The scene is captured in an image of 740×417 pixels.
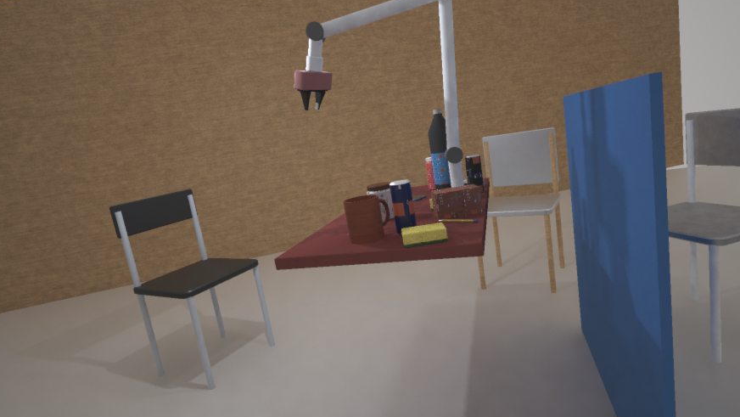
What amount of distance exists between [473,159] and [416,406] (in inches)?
35.60

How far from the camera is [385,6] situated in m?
1.298

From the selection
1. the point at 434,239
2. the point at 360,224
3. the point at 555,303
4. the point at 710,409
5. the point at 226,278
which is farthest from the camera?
the point at 555,303

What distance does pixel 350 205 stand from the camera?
103.1 centimetres

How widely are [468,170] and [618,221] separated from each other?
0.521 meters

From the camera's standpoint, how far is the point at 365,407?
1.556 m

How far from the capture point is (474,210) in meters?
1.156

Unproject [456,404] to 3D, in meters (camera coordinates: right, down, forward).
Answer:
(0.308, 0.694, 1.485)

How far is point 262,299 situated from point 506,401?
1.233 meters

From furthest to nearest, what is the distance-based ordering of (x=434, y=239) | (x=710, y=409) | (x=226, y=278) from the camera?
(x=226, y=278) > (x=710, y=409) > (x=434, y=239)

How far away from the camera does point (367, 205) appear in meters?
1.025

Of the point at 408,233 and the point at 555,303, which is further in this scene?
the point at 555,303

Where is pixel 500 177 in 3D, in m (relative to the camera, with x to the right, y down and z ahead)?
(0.817, -0.197, 2.628)

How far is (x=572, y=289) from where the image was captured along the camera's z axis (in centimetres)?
224.5

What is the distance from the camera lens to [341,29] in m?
1.314

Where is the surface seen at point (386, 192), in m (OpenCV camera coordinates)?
(0.049, -0.048, 1.244)

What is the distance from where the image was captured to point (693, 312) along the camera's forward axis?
1.823 metres

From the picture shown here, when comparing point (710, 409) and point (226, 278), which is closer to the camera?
point (710, 409)

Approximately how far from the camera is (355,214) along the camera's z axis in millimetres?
1030

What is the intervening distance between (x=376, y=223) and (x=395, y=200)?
7.5 centimetres

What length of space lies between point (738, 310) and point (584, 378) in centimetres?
86.0

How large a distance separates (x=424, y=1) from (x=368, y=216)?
2.424 ft

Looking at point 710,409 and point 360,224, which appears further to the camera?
point 710,409
